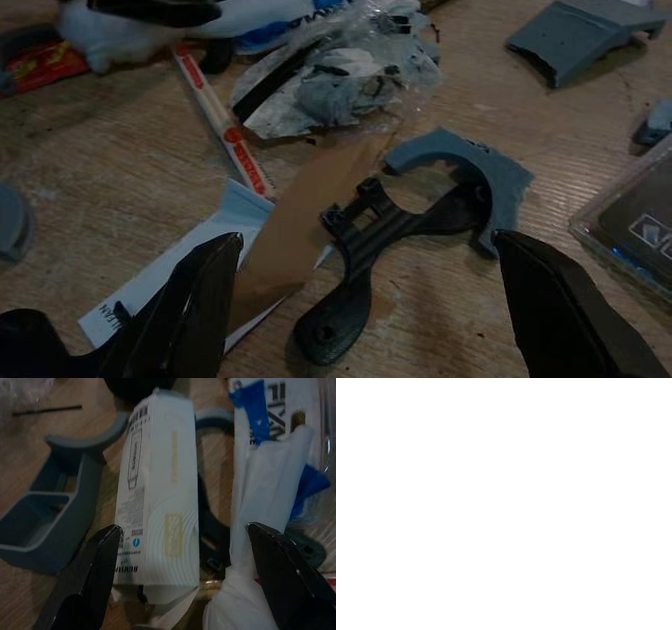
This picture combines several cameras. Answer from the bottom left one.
I'd like to know the width of the white carton at pixel (158, 494).
Answer: 5.2 centimeters.
camera to the white tissue wad at pixel (268, 485) distance pls
Answer: 11.1 centimeters.
Give me the depth of the white carton at pixel (158, 494).
Answer: 12.2 centimeters.
